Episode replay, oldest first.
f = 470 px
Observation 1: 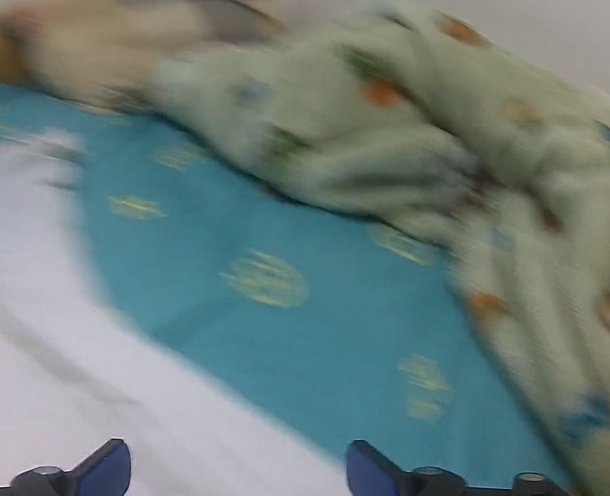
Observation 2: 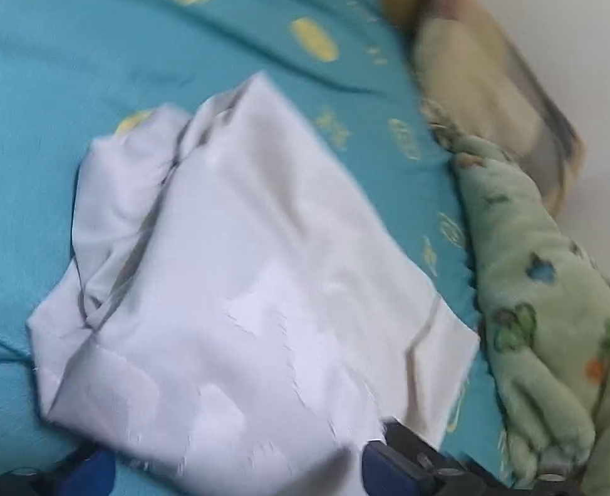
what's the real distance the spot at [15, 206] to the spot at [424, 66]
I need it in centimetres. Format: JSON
{"value_cm": 87.4}
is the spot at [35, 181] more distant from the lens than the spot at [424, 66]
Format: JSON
{"value": false}
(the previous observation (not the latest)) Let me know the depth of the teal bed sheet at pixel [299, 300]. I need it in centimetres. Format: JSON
{"value_cm": 41.0}
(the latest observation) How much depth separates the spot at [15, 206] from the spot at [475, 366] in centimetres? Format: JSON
{"value_cm": 41.8}
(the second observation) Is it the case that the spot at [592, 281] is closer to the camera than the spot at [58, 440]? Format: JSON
{"value": false}
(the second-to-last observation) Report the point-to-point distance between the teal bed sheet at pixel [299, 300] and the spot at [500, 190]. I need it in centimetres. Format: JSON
{"value_cm": 28.0}
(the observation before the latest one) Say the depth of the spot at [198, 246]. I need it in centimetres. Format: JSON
{"value_cm": 44.2}
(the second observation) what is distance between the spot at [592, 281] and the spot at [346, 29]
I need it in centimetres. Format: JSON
{"value_cm": 48.8}
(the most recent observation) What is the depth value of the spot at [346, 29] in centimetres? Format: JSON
{"value_cm": 57.2}
